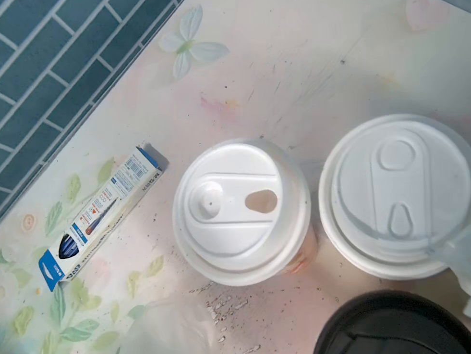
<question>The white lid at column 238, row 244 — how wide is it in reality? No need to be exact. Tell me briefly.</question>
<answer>The white lid at column 238, row 244: about 9 cm.</answer>
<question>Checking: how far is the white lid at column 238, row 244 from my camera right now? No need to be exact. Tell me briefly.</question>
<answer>About 19 cm from the camera.</answer>
